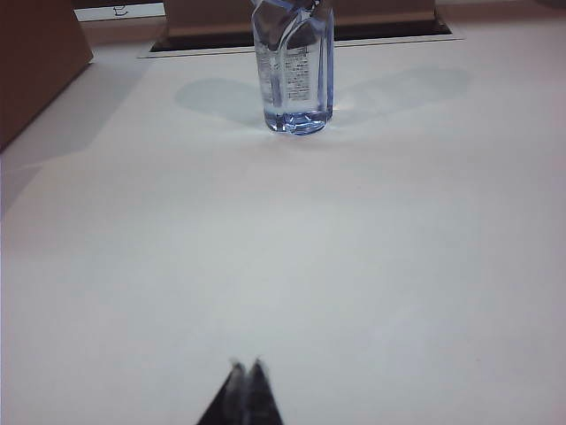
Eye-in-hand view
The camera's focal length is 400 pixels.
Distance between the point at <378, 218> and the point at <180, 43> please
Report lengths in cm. 39.9 centimetres.
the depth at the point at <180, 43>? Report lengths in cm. 53.1 centimetres.
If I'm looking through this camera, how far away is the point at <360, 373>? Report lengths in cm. 19.5 centimetres.
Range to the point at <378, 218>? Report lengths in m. 0.270 metres.
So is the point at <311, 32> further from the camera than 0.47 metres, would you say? No.
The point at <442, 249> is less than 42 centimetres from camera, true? Yes.
